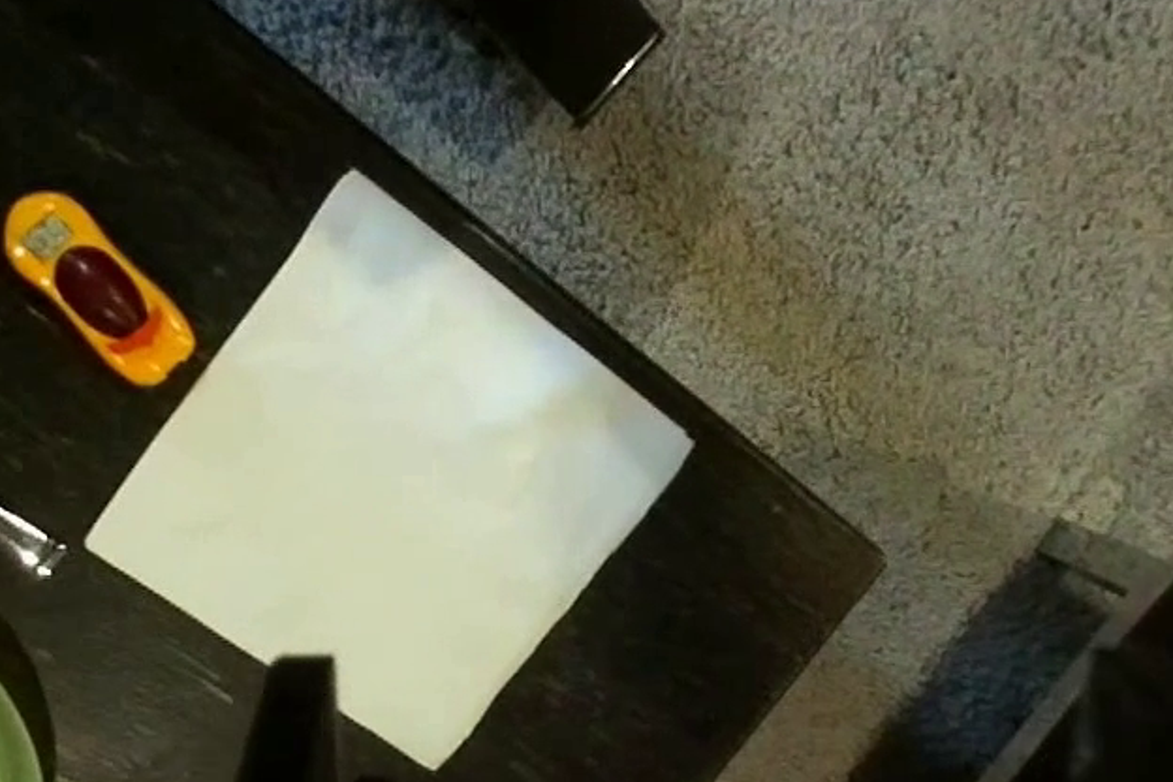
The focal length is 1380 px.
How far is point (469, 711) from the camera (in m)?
0.538
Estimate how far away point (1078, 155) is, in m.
0.943
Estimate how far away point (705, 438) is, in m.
0.528
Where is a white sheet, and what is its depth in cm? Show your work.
Location: (395, 472)
Edges: (264, 657), (525, 303)
Apparent size = √((525 - 264)² + (657 - 303)²) = 440 px
Real size ≈ 16.4 cm
Distance = focal length × real size / apparent size = 1380 × 16.4 / 440 = 51.4 cm
